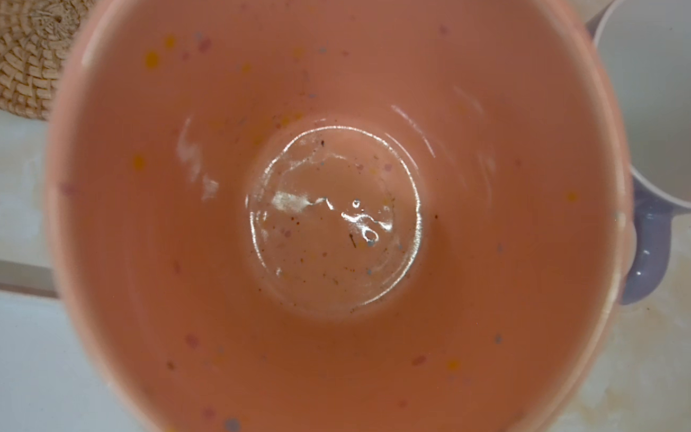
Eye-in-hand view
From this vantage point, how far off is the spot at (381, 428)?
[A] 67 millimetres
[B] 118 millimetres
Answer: [A]
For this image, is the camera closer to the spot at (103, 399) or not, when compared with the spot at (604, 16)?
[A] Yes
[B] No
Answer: [B]
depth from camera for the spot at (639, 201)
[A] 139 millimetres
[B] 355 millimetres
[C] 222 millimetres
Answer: [A]
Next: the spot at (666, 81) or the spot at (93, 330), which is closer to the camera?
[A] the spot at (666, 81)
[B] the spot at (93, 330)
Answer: [B]
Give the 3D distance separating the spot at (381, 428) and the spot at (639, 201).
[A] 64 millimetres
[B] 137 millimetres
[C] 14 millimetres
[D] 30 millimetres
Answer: [B]
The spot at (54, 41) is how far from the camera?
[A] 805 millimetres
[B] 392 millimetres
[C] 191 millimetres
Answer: [C]
